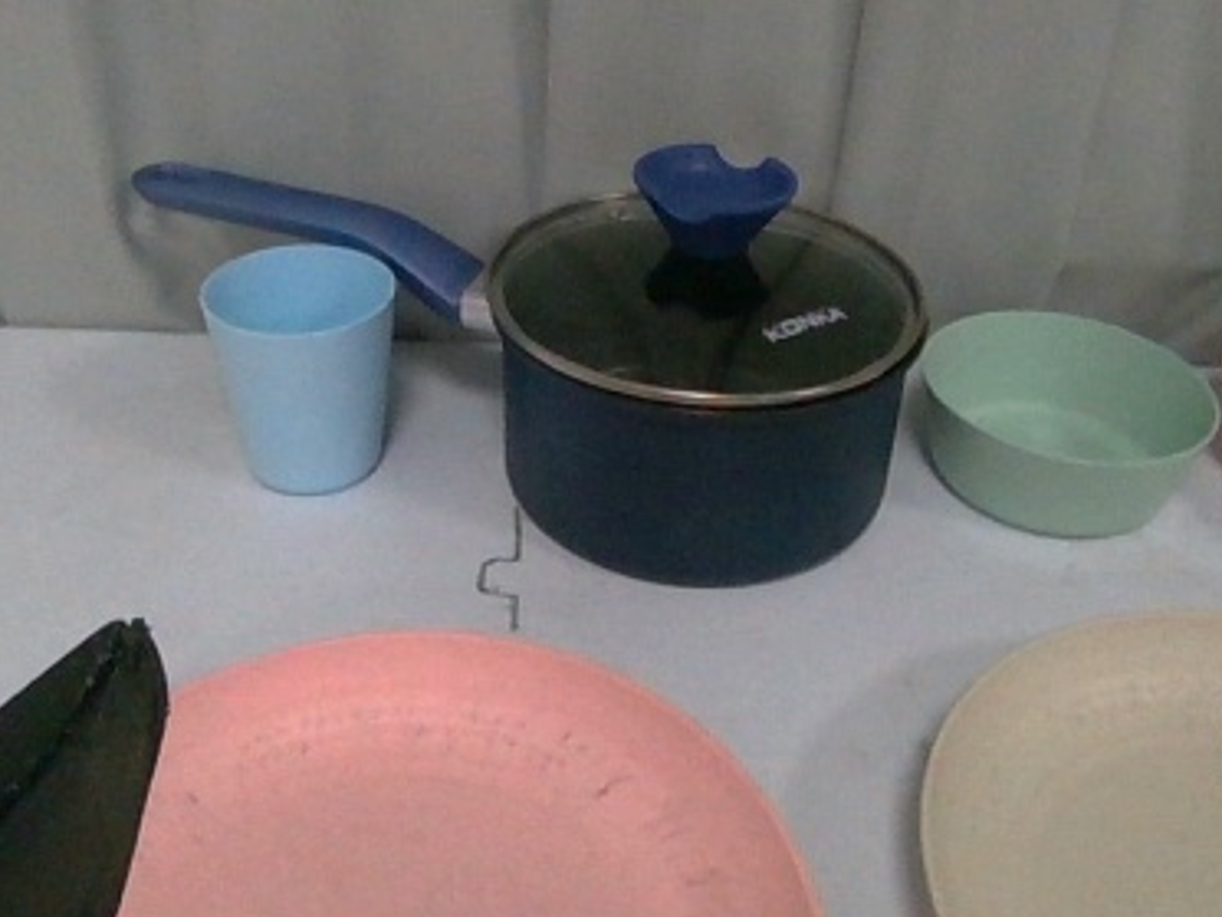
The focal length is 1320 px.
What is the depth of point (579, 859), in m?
0.390
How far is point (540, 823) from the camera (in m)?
0.401
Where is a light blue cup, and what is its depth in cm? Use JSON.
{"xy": [294, 405], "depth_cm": 51.5}
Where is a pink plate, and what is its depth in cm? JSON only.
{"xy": [454, 879], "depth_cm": 38.3}
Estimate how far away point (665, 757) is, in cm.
39.8
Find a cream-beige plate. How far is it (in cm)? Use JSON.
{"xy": [1046, 797], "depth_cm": 40.6}
